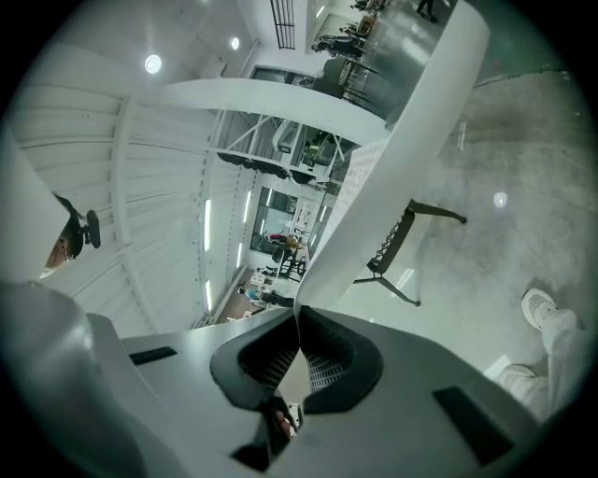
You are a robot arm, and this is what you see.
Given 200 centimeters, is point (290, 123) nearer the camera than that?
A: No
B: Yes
B
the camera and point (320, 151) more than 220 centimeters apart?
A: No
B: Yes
A
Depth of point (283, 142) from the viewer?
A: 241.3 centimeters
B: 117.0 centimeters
B
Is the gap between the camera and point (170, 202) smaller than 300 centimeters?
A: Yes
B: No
A
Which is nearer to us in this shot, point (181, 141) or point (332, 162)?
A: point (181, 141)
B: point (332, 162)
B
